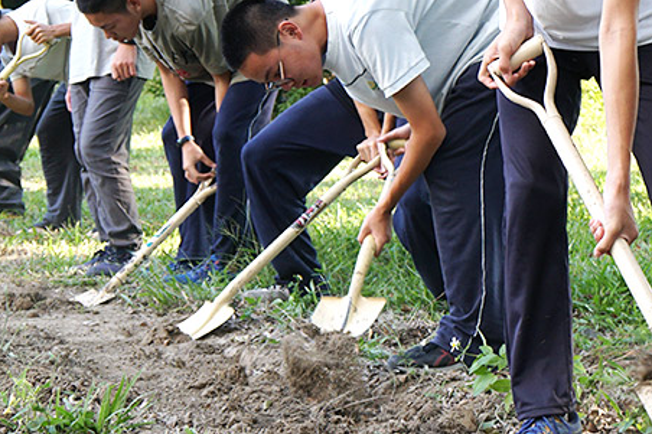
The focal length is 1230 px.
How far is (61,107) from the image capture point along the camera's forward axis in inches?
289

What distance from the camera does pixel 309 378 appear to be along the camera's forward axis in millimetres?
4046

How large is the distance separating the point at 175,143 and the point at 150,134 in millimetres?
9816

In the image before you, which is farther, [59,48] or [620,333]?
[59,48]

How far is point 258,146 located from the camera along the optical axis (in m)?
5.04

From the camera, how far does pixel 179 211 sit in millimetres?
5929

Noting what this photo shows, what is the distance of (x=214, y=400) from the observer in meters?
4.04

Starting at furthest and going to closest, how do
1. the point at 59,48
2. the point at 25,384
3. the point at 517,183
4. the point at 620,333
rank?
the point at 59,48
the point at 620,333
the point at 25,384
the point at 517,183

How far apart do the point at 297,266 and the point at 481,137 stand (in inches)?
58.9

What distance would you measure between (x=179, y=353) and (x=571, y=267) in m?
1.73

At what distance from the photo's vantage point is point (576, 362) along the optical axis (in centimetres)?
405

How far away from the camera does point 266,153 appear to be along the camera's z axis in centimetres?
504

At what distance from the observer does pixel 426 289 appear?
17.1 feet

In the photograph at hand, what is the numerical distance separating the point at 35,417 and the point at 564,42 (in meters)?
1.77

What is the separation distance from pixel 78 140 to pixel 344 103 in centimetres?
177

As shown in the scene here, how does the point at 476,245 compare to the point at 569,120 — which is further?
the point at 476,245

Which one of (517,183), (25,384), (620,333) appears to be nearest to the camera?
(517,183)

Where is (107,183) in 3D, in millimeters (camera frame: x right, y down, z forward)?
(-1058, -166, 6115)

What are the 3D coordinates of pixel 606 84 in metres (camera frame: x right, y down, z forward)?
(0.65, -0.31, 2.81)

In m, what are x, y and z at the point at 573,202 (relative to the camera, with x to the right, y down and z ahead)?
(1.52, -0.08, 7.47)

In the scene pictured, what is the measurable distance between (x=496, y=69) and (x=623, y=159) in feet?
1.92

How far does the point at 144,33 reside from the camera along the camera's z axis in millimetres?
5652
